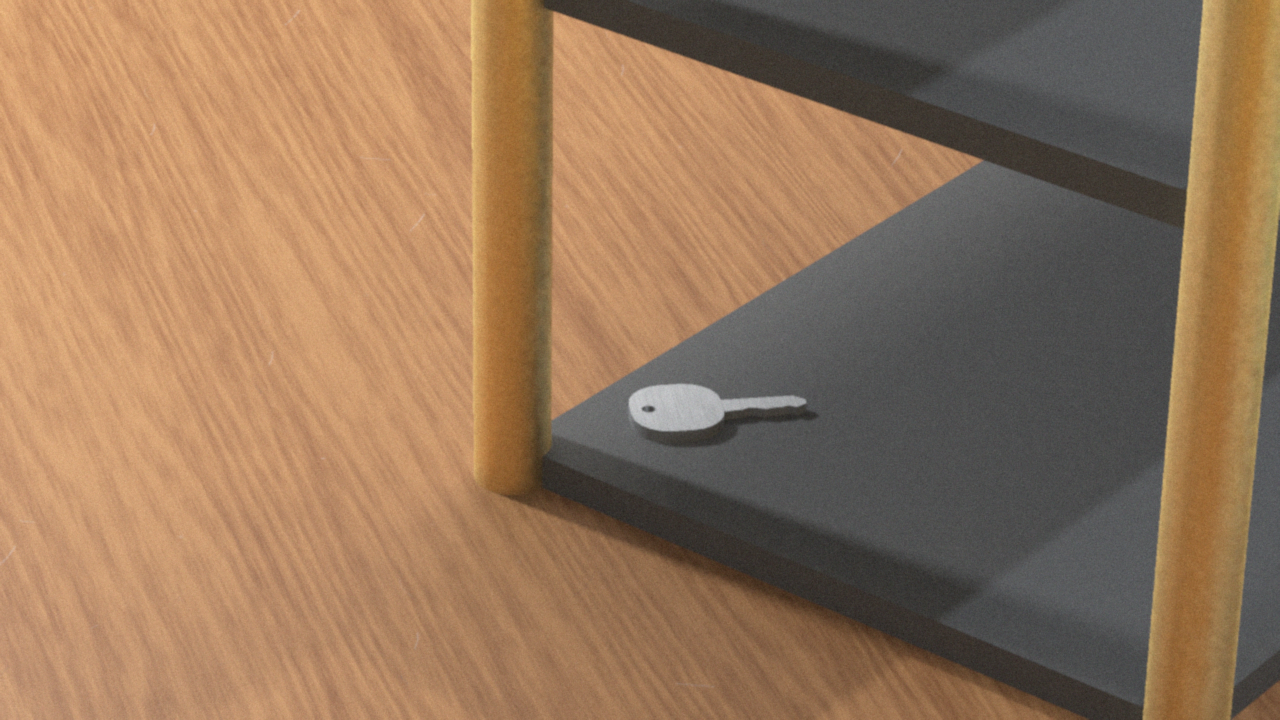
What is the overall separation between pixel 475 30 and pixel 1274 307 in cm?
28.2

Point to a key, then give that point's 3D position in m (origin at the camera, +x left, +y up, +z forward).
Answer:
(697, 411), at (-0.016, -0.014, 1.213)

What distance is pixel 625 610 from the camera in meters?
1.148

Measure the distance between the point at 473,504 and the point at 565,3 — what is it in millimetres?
152

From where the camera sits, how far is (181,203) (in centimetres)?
135.2

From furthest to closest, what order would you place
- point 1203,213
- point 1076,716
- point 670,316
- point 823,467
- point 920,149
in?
point 920,149
point 670,316
point 823,467
point 1076,716
point 1203,213

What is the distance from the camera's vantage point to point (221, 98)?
4.656ft

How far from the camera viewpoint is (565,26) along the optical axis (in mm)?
1473

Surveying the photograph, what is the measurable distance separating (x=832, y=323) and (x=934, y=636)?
163 mm

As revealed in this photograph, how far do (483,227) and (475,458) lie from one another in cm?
7.5

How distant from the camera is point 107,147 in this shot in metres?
1.386

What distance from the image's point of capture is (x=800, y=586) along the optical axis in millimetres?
1153

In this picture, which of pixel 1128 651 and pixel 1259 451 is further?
pixel 1259 451

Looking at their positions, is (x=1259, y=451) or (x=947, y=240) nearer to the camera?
(x=1259, y=451)

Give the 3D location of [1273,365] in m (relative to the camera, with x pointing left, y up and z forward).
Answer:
(-0.184, -0.002, 1.249)

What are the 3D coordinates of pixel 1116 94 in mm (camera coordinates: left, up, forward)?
(-118, 66, 1067)

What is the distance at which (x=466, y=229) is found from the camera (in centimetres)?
134.0

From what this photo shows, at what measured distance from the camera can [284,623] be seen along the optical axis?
1140 mm
